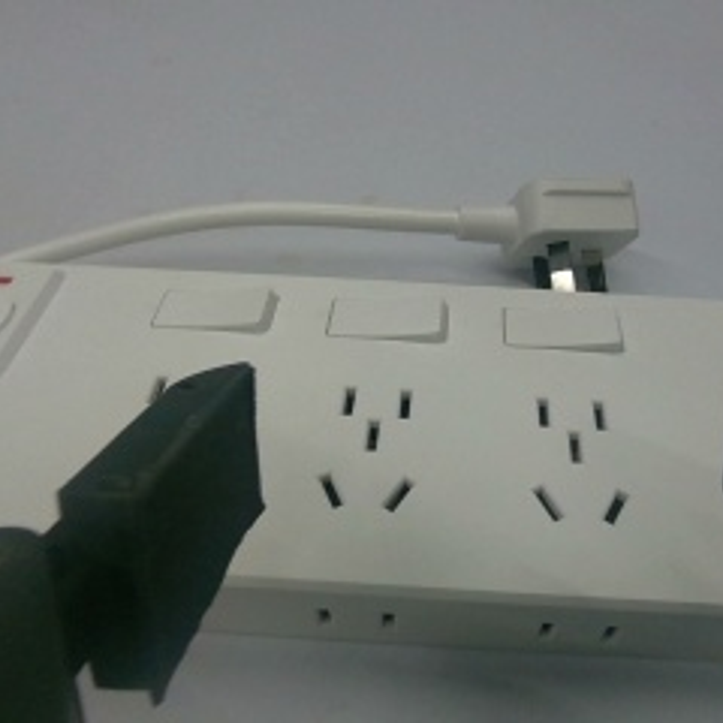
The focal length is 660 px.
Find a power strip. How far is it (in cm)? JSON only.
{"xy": [492, 423], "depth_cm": 14.9}
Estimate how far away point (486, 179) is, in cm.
25.8
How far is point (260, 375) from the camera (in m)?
0.155
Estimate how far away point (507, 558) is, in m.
0.128
